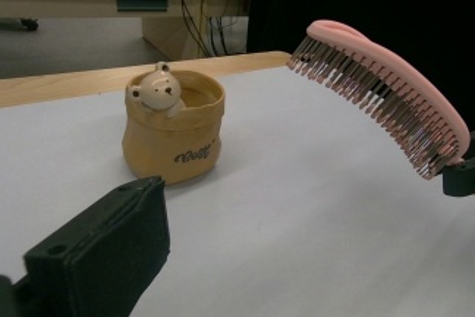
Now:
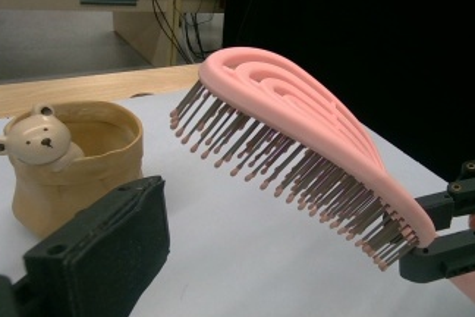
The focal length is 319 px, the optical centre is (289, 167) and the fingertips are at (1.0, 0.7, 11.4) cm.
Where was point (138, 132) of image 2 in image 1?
[221, 94]
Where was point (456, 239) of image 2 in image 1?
out of view
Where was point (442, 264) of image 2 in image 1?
out of view
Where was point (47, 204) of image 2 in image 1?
[157, 146]
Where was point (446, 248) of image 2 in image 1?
out of view
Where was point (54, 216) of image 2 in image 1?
[161, 157]
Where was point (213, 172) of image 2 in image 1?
[269, 139]
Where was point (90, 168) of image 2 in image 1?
[190, 117]
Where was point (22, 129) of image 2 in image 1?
[151, 81]
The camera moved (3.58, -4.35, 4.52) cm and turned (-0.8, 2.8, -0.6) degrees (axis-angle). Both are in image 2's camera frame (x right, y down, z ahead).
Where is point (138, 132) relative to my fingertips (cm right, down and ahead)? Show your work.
Same point in image 1: (221, 94)
Lens distortion: small
Without the rotation = (221, 94) rotated by (0.8, -2.8, 0.6) degrees = (205, 88)
Parallax in x = 205 - 138 = 67 px
Pixels from centre = 205 - 289 = -84 px
Depth = (focal length × move right - pixels from centre × move ahead) / parallax = (319 × 3.58 - (-84) × 4.52) / 67 = (1142.02 - (-379.68)) / 67 = 1521.7 / 67 = 22.7 cm
Right of the camera = (x - centre x) × depth / focal length = (138 - 289) × 22.7 / 319 = -10.7 cm
Down from the camera = (y - centre y) × depth / focal length = (132 - 167) × 22.7 / 319 = -2.5 cm
Offset = (right, down, depth) - fingertips = (-10.7, -2.5, 22.7) - (1.0, 0.7, 11.4) = (-11.7, -3.2, 11.3) cm
Between the fingers? no
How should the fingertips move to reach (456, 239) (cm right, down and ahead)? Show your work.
Same point in image 1: out of view, so can't triangulate
Estimated depth ≈ 15.3 cm
Right of the camera = (x - centre x) × depth / focal length = (456 - 289) × 15.3 / 319 = 8.0 cm
Down from the camera = (y - centre y) × depth / focal length = (239 - 167) × 15.3 / 319 = 3.5 cm
Offset = (right, down, depth) - fingertips = (8.0, 3.5, 15.3) - (1.0, 0.7, 11.4) = (7.0, 2.8, 3.9) cm
Between the fingers? no
